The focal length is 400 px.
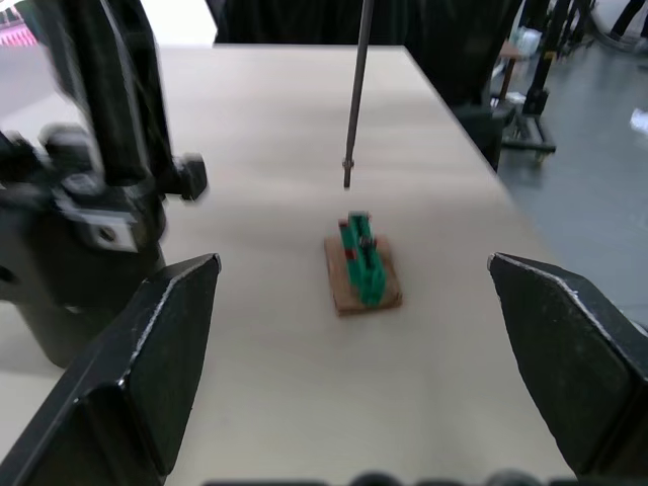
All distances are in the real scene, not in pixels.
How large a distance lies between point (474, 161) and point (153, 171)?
23.6 cm

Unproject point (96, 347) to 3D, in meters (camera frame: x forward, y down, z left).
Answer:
(0.063, 0.017, 0.036)

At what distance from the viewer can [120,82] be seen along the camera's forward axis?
9.1cm

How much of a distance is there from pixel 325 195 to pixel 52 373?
0.519ft

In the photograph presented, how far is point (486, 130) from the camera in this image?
2.732 ft

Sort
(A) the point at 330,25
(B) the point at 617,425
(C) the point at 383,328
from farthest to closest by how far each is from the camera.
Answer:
(A) the point at 330,25 → (C) the point at 383,328 → (B) the point at 617,425

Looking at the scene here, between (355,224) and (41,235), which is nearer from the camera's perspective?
(41,235)

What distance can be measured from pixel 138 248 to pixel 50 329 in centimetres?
4.5

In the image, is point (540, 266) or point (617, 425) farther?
point (540, 266)

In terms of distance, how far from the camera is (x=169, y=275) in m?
0.080

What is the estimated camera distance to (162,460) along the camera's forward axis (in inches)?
2.61

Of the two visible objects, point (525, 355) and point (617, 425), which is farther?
point (525, 355)

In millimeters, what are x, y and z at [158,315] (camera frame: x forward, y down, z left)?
(67, 13, 28)

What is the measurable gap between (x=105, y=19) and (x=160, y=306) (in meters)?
0.064

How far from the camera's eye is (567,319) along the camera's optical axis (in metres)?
0.070

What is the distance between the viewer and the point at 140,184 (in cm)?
10.2

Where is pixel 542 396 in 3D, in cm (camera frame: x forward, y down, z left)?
(7.7, 3.0, -4.2)

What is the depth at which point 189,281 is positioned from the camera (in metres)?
0.083

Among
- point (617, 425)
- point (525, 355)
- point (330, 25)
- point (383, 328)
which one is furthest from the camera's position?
point (330, 25)

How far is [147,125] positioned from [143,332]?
6.1 centimetres

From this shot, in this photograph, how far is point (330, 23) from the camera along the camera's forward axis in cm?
78.5

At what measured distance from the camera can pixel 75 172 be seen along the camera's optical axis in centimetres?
10.7
